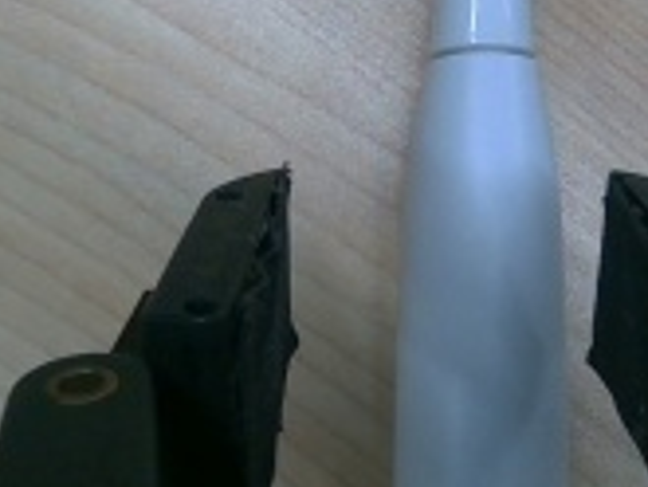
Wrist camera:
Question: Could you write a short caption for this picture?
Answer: A robot gripper hovers with its black jaws on either side of a smooth, pale tapered object on a wood-grain surface.

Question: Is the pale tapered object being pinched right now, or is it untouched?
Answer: Untouched

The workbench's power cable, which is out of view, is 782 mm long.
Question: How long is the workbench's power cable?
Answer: The workbench's power cable is 782 mm long.

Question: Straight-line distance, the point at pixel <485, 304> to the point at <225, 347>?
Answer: approx. 3.4 cm

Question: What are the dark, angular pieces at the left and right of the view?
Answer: They are the jaws of the gripper that the camera is mounted on.

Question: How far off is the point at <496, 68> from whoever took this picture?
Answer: approx. 9.9 cm

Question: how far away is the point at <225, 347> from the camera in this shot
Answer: approx. 7.2 cm

